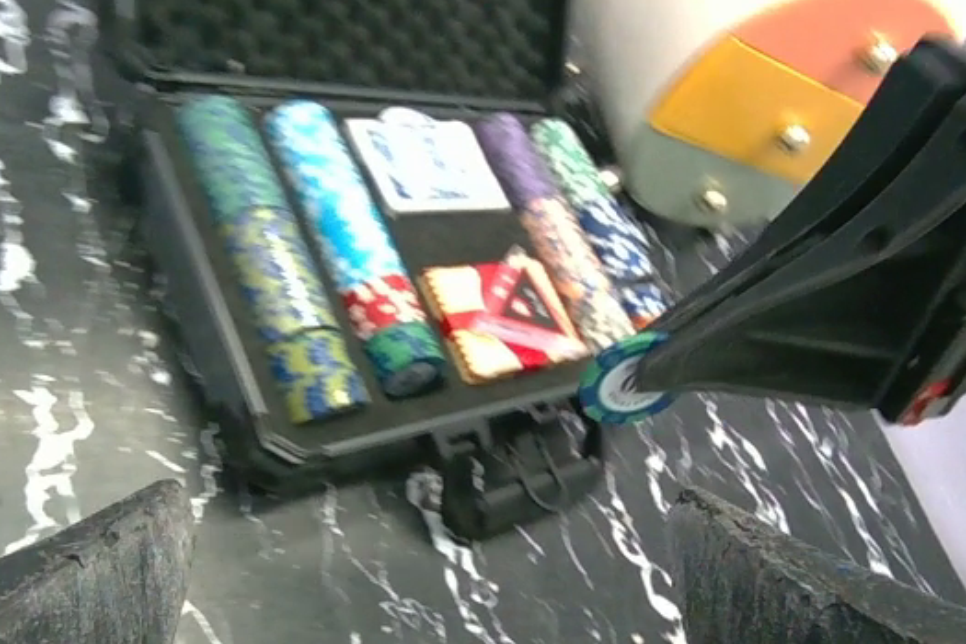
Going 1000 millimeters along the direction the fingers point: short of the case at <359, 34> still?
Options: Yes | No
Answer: No
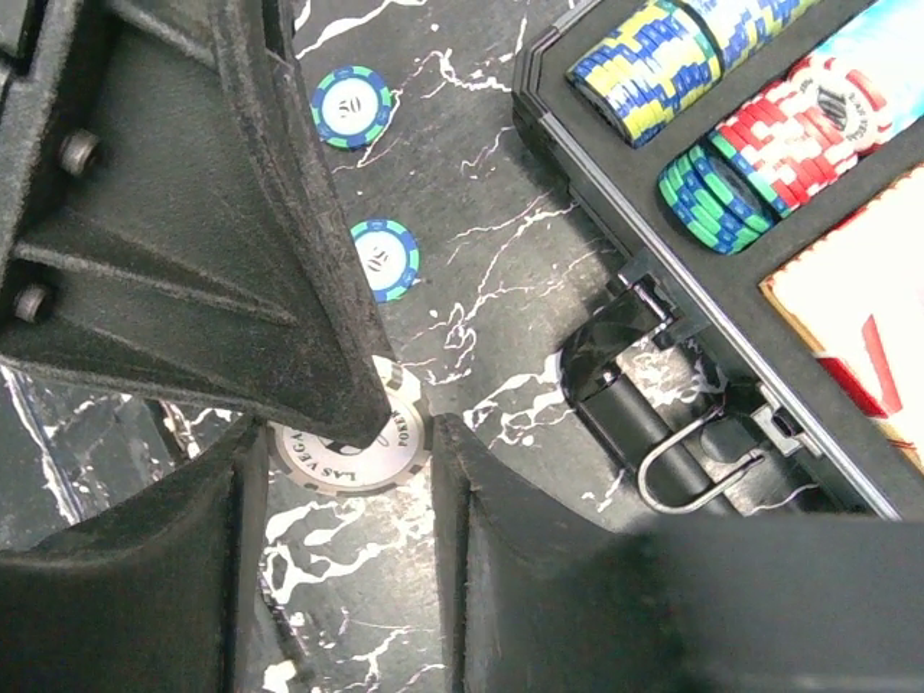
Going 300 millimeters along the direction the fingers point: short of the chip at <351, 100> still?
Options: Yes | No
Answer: No
